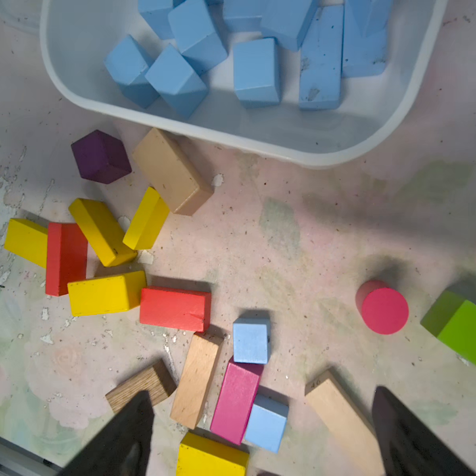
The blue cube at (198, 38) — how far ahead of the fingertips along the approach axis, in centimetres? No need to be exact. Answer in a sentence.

The along-axis distance from the fingertips to the blue cube at (198, 38) works out to 17 centimetres.

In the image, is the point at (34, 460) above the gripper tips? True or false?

False.

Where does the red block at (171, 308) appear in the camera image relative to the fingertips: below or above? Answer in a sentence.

In the camera image, the red block at (171, 308) is above the fingertips.

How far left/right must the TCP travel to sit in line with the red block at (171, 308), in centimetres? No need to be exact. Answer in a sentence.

Lining my fingers up with the red block at (171, 308) takes a sideways move of 7 centimetres left.

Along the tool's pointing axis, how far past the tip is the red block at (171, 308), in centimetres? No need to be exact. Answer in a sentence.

To be level with the red block at (171, 308), the gripper must still advance 12 centimetres.

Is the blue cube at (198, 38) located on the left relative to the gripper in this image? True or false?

true

